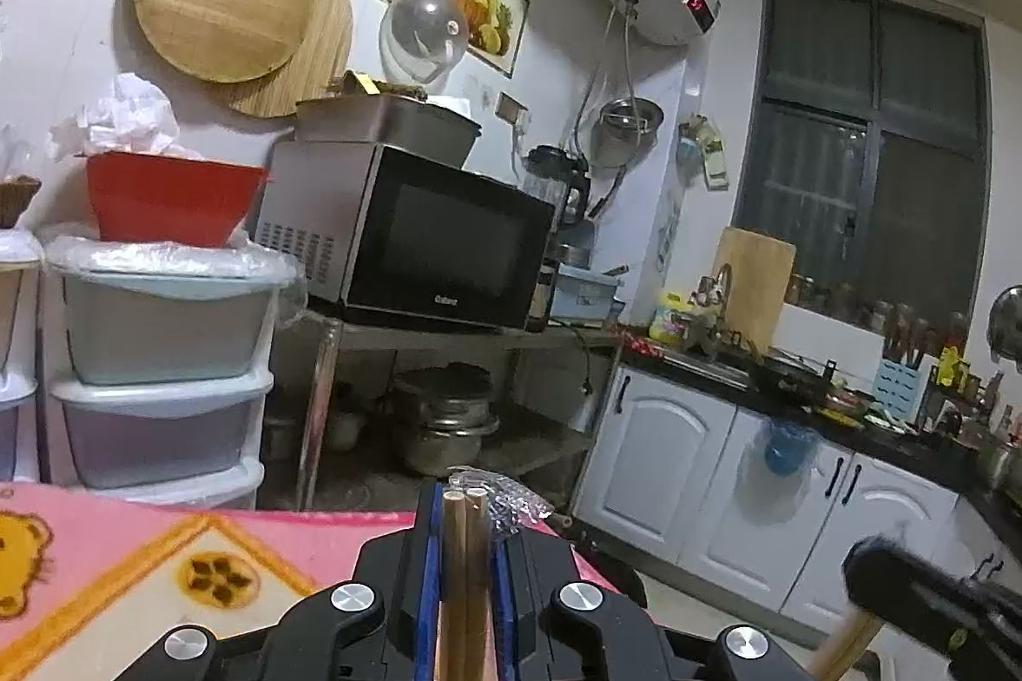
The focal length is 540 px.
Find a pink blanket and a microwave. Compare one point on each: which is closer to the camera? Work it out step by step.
Pink blanket: at (49, 585), depth ≈ 37.5 cm
Microwave: at (392, 233), depth ≈ 81.6 cm
Compare the depths: 37.5 < 81.6
Answer: pink blanket
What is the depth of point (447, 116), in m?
0.822
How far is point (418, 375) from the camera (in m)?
1.245
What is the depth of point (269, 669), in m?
0.062
